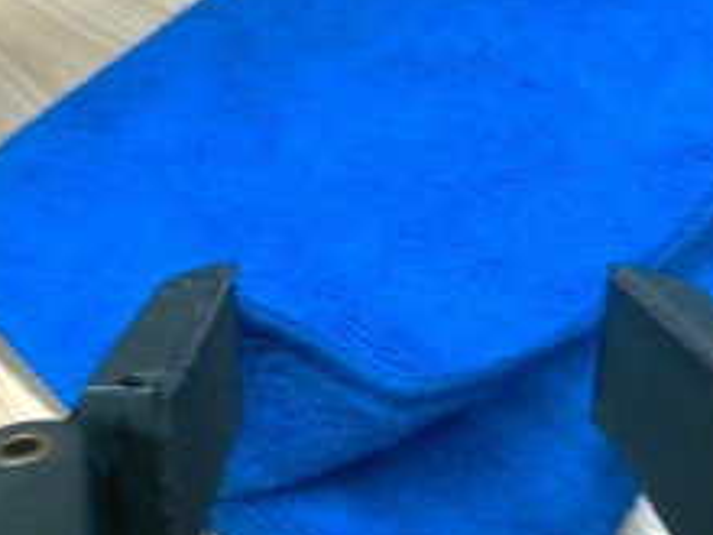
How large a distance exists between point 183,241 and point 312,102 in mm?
49

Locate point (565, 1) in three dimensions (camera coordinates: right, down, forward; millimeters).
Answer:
(53, -68, 179)

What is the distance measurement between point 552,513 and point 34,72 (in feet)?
0.61

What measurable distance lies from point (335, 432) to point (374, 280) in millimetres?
37

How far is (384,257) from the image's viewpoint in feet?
0.45

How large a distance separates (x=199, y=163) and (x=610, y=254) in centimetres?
9.6

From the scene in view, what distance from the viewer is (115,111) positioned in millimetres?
182

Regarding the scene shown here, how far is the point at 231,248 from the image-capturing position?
148mm

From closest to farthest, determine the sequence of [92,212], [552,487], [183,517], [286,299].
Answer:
[183,517], [552,487], [286,299], [92,212]

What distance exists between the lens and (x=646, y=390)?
8.3 cm

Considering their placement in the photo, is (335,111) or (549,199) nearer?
(549,199)

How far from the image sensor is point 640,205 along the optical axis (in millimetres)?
135

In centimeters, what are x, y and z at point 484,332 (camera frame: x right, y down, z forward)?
(2.1, 1.1, 11.7)

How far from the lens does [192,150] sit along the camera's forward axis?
171 mm

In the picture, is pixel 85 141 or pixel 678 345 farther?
pixel 85 141

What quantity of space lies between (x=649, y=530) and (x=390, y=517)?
36 mm

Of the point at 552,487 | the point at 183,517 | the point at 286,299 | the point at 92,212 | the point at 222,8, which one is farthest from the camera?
the point at 222,8

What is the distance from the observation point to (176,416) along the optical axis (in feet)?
0.23

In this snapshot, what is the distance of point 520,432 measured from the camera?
101mm

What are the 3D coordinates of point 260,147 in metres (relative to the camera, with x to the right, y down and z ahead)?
(-0.023, -0.029, 0.168)

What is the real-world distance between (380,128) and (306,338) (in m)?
0.07

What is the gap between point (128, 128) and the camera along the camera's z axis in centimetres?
17.8

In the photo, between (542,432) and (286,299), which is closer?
(542,432)
